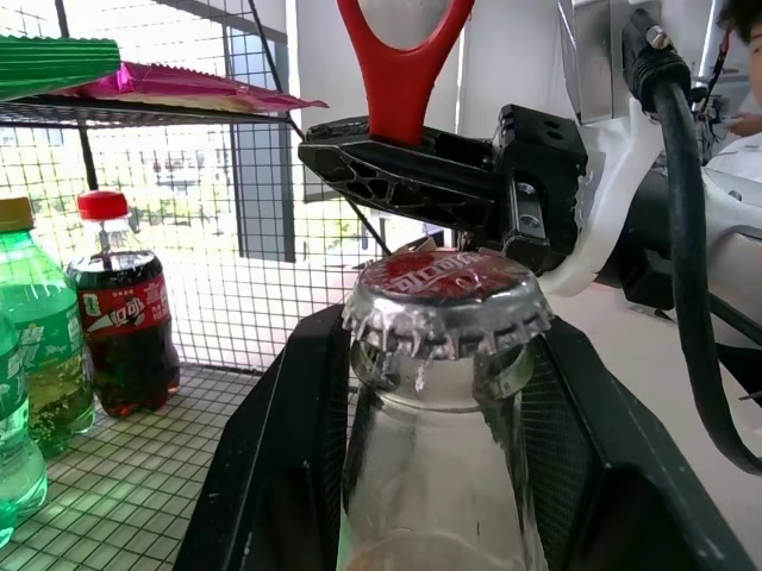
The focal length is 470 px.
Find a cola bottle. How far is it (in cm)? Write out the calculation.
Location: (118, 322)
Edge pixels: (100, 191), (141, 406)
Size in the image = √((141 − 100)² + (406 − 191)²) = 219 px
Physical size ≈ 15.2 cm
Depth = focal length × physical size ÷ size in the image = 470 × 15.2 ÷ 219 = 32.6 cm
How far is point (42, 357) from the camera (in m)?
0.266
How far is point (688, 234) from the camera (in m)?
0.100
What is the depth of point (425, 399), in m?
0.075
